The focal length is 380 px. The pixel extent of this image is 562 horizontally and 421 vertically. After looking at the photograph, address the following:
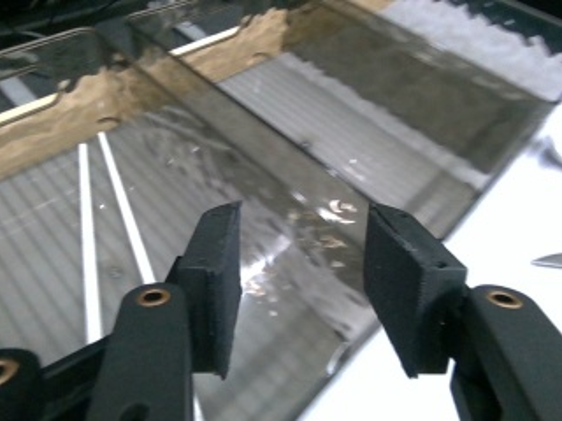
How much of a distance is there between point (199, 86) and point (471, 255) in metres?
0.22

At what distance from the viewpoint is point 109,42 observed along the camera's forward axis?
256mm

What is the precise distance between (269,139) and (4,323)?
0.18 m

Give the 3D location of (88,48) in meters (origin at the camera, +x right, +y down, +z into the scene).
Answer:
(-0.135, -0.114, 0.260)

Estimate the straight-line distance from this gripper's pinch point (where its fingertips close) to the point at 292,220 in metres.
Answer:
0.09

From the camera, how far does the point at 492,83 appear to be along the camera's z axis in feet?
0.94

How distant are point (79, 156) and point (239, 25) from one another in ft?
0.62

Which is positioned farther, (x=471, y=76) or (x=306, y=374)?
(x=471, y=76)

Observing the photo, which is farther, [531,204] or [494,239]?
[531,204]

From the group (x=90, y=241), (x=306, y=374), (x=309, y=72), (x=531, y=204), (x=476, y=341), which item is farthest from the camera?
(x=309, y=72)

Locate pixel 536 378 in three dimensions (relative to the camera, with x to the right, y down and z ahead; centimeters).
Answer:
(3.4, 2.2, 5.1)

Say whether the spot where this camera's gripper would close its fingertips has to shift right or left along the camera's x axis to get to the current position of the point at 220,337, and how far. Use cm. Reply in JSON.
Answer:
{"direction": "left", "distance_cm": 1.9}

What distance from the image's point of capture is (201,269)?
71mm

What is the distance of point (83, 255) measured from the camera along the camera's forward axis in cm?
23.4

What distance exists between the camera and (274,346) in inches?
8.48

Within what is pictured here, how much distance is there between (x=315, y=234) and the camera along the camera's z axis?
19.4 centimetres

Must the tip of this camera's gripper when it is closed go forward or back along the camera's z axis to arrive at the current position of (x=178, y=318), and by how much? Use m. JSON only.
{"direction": "back", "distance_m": 0.051}

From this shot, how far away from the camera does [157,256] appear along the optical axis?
0.24 m

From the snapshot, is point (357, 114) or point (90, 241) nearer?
point (90, 241)

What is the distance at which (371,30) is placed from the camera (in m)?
0.32

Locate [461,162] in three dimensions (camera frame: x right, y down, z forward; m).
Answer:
(0.155, -0.042, 0.332)

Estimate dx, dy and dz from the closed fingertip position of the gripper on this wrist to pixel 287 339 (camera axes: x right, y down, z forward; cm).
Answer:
(-0.4, 6.8, 10.6)

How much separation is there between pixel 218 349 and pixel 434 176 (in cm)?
28.8

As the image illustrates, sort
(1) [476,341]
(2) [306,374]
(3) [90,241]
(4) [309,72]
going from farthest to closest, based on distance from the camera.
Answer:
(4) [309,72] → (3) [90,241] → (2) [306,374] → (1) [476,341]

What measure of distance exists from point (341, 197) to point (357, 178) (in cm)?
11.0

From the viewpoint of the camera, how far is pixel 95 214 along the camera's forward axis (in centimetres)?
25.3

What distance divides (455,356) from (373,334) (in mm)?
167
